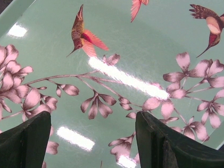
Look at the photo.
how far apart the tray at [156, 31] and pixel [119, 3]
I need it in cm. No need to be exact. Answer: About 6 cm.
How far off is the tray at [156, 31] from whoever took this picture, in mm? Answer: About 270 mm.
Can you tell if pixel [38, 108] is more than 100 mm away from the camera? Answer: Yes.
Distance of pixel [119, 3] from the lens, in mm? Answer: About 273 mm.
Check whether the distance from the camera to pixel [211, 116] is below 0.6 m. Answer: Yes.
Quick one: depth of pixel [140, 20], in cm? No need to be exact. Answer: About 27 cm.
